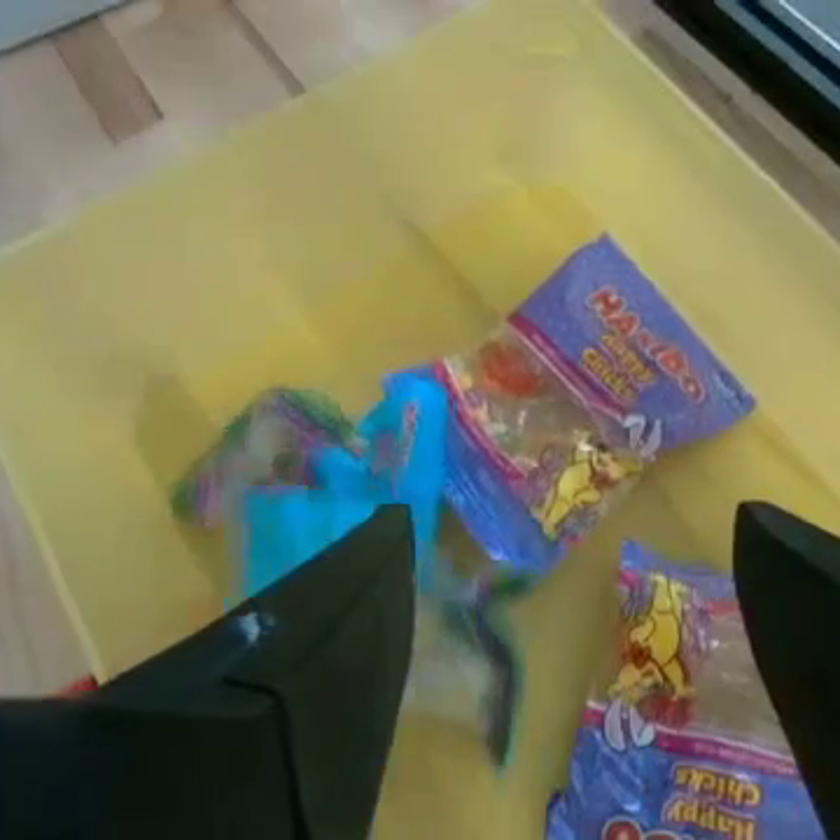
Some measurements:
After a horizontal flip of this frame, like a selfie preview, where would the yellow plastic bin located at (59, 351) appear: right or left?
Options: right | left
right
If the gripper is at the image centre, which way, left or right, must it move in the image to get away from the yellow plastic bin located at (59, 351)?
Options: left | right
right
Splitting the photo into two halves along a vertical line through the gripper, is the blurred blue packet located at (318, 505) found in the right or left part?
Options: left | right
left
